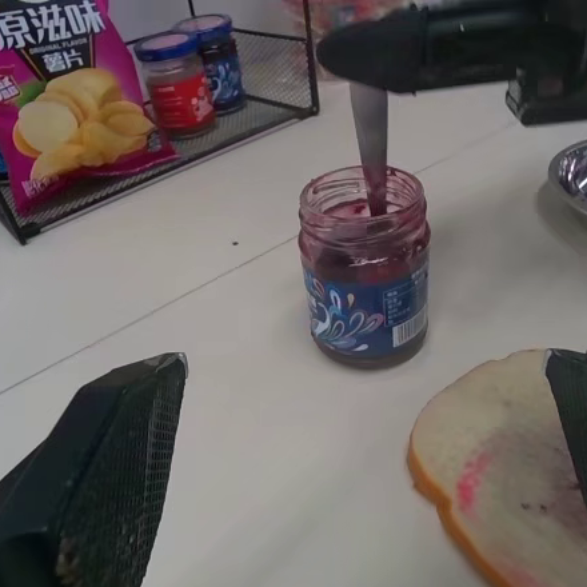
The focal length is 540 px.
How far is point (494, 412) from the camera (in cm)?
21.3
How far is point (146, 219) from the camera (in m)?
0.40
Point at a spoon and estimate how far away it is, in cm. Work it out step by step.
Pixel: (367, 148)
Edges: (368, 87), (368, 204)
Apparent size = 204 - 87 = 117 px
Real size: about 4.9 cm
Depth = focal length * real size / apparent size = 540 * 4.9 / 117 = 22.6 cm
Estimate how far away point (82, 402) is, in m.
0.07
